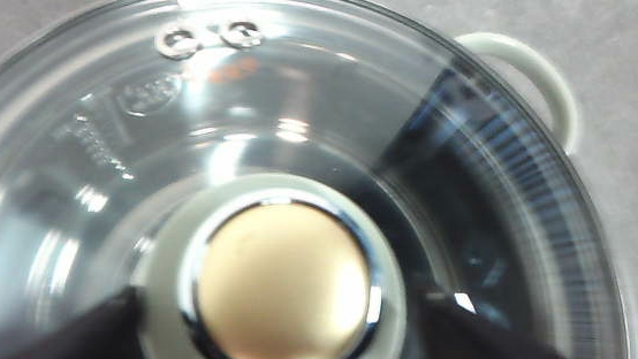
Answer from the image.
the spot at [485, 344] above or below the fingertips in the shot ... below
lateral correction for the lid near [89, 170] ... left
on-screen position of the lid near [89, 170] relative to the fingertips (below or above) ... above
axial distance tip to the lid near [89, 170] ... 8.0 cm
